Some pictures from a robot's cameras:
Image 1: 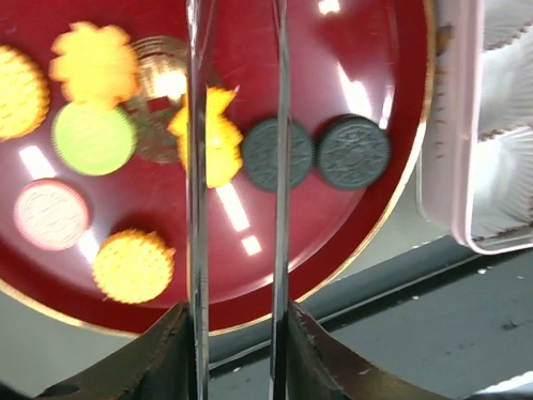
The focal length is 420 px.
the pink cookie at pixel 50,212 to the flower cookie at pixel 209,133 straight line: 11cm
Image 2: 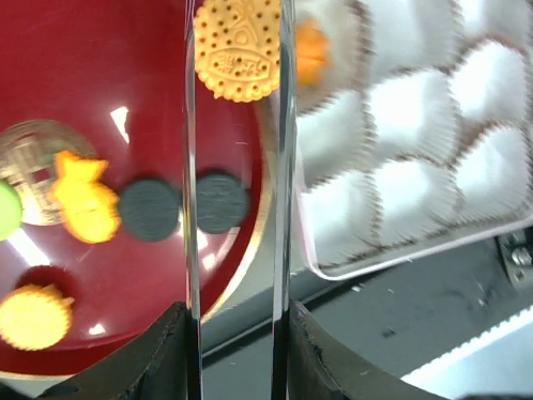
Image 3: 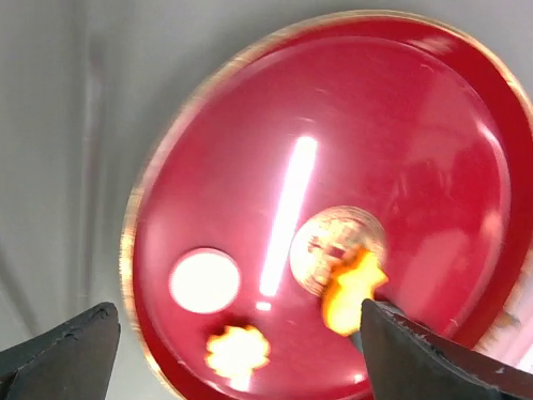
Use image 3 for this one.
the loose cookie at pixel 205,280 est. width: 5cm
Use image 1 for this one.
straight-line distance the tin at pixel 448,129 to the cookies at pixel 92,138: 20cm
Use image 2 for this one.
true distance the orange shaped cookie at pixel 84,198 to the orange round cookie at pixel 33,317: 9cm
